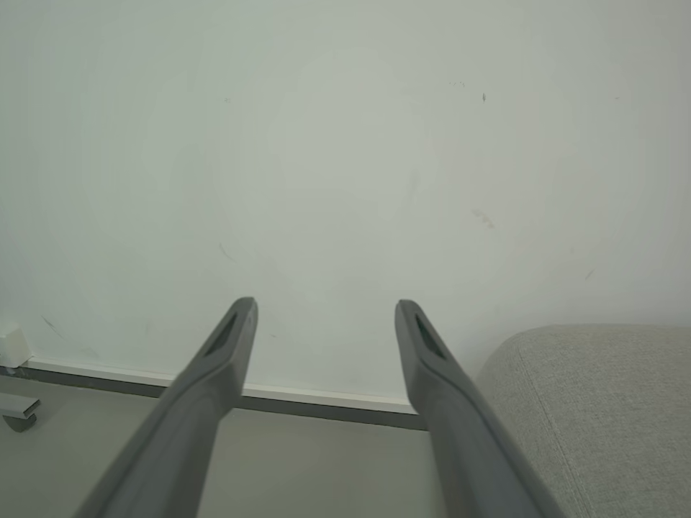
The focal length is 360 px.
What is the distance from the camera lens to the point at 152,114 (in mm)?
551

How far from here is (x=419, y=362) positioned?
86mm

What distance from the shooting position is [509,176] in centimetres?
50.6

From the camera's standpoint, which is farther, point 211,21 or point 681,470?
point 211,21

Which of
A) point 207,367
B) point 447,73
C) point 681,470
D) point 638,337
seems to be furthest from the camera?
point 447,73

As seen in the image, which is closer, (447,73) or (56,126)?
(447,73)

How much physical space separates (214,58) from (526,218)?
0.499 metres

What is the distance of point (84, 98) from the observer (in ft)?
1.829

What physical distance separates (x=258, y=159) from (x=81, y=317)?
562 millimetres

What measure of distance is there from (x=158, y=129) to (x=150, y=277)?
0.907 feet

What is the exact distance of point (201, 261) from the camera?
635mm

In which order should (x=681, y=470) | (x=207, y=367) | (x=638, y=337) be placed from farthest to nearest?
(x=638, y=337), (x=681, y=470), (x=207, y=367)

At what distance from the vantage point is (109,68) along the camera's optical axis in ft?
1.756

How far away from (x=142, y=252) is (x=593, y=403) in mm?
708

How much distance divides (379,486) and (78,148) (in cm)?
78.3

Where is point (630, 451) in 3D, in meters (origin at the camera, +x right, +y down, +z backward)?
(0.221, 0.148, -0.261)

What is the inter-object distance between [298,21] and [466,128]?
261mm

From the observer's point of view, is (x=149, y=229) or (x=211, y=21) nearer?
(x=211, y=21)

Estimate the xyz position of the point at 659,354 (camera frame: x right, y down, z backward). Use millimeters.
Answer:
(313, 94, -346)

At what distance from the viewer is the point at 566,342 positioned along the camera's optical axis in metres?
0.398

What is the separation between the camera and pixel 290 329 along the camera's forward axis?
663 mm

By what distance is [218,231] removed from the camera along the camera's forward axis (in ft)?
1.992

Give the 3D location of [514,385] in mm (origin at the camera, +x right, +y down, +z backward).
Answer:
(184, 139, -383)
